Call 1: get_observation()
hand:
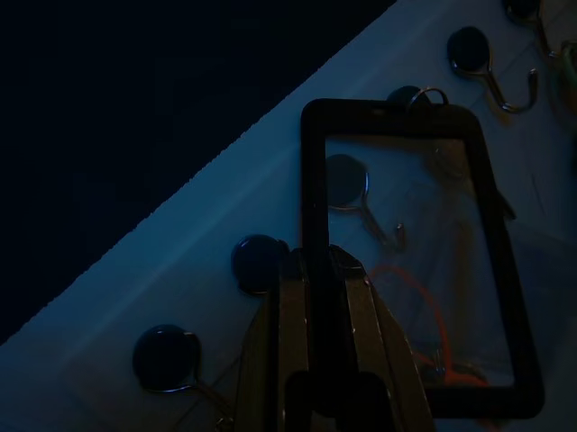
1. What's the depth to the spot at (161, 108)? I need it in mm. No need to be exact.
129 millimetres.
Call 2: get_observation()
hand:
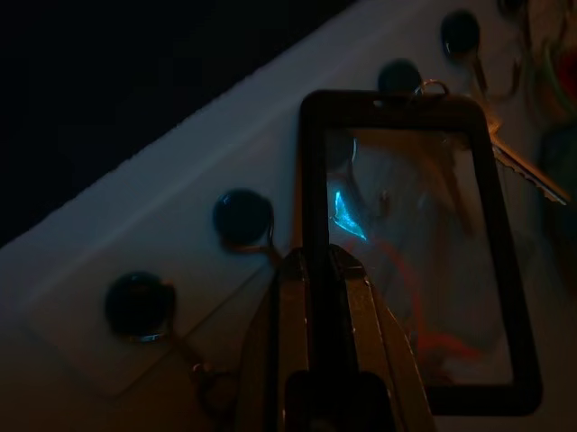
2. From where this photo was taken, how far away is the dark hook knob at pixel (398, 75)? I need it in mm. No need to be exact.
144 millimetres.
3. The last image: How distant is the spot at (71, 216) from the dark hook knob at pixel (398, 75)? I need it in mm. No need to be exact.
129 millimetres.
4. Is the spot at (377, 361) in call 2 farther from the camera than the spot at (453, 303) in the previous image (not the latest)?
No.
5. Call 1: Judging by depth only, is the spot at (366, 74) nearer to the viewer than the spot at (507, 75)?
Yes.
